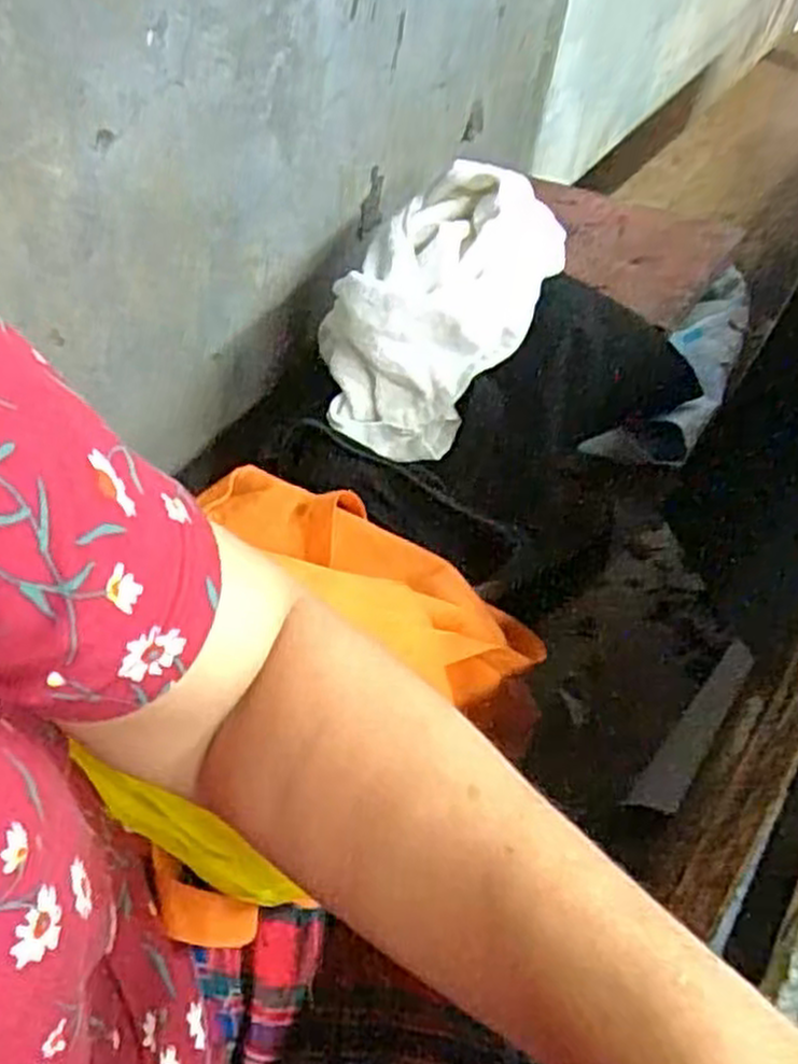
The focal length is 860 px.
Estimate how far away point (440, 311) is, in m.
0.627
